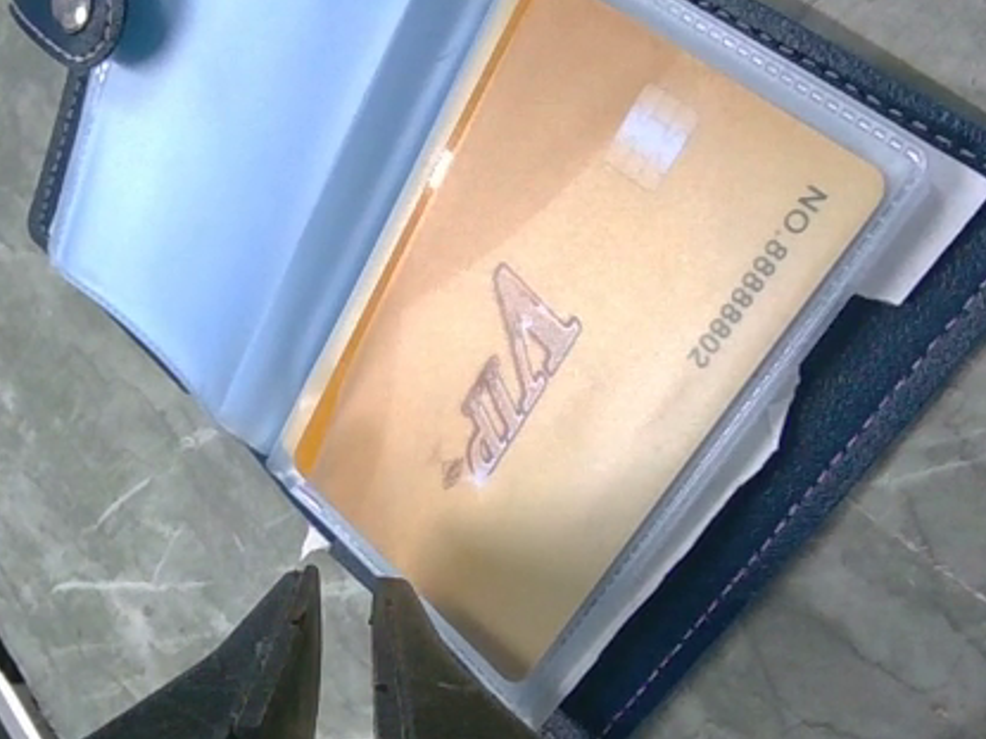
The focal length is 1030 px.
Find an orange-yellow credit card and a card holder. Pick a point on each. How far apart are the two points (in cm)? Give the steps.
Orange-yellow credit card: at (633, 217), depth: about 13.2 cm
Card holder: at (443, 129), depth: about 14.6 cm
Offset in the image plane: about 2.8 cm
Depth offset = 14.6 - 13.2 = 1.4 cm
Straight-line distance = sqrt(offset in the image plane^2 + depth offset^2) = sqrt(2.8^2 + 1.4^2) = 3.1 cm
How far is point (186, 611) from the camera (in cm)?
21.7
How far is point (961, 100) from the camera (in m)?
0.118
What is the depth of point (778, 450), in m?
0.133
